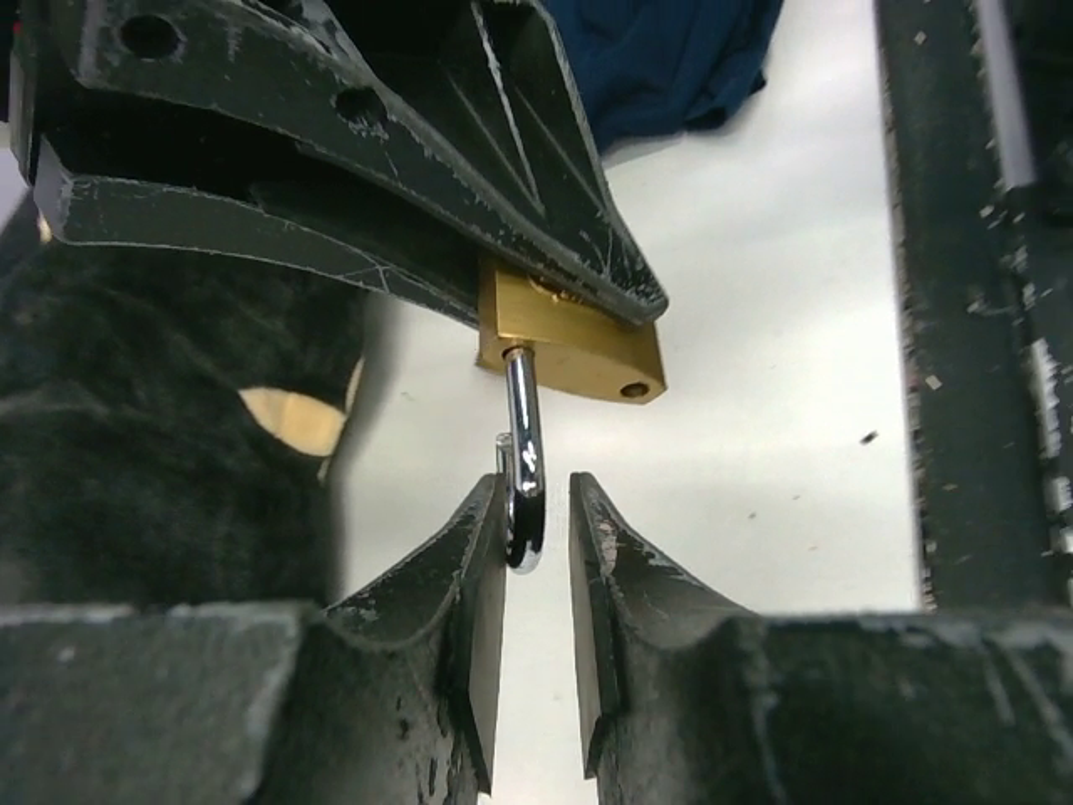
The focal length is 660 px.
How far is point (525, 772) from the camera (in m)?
0.294
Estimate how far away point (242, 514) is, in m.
0.379
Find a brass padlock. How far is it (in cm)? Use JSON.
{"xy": [594, 356], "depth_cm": 14.8}
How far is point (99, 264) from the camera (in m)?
0.375
